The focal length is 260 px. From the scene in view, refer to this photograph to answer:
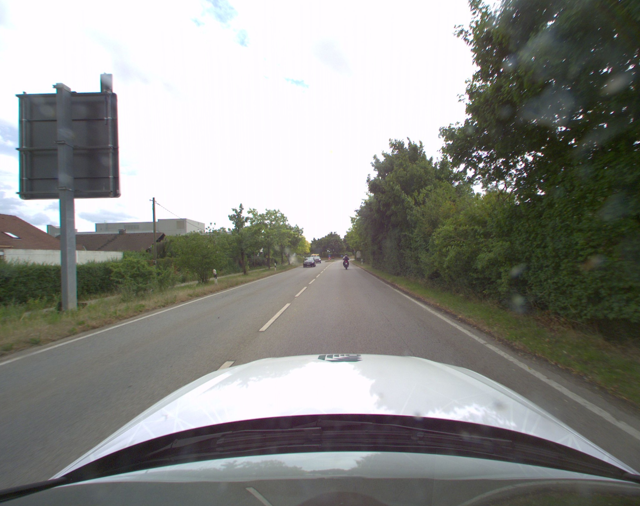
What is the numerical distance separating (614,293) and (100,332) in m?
9.90

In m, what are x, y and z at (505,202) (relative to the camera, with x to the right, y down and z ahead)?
(4.33, -1.16, 5.85)

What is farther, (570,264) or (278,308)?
(278,308)

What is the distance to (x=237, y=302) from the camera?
369 inches

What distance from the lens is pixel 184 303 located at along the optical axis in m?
10.0

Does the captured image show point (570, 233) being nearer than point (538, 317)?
Yes

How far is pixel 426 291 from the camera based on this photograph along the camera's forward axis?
998cm

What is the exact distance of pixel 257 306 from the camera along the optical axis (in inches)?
336

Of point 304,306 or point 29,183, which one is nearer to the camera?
point 304,306

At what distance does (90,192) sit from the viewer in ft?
31.1

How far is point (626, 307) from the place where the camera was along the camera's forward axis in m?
3.46

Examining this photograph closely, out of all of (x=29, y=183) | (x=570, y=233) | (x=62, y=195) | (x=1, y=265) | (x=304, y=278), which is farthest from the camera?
(x=304, y=278)

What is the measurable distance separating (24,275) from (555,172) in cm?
1835

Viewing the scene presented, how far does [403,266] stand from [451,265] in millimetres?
7490

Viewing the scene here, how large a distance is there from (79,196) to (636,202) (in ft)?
46.5

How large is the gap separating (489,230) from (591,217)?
9.31 ft

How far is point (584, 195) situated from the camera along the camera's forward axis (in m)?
4.09

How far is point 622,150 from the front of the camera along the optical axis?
11.8ft

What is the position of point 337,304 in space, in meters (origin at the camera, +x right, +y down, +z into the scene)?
(0.56, 1.57, 8.11)

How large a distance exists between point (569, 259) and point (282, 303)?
7.14 meters

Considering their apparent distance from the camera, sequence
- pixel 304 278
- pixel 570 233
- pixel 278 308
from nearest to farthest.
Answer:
pixel 570 233 < pixel 278 308 < pixel 304 278

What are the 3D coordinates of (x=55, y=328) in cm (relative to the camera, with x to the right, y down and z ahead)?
(-610, 173, 650)

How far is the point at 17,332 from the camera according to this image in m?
6.13
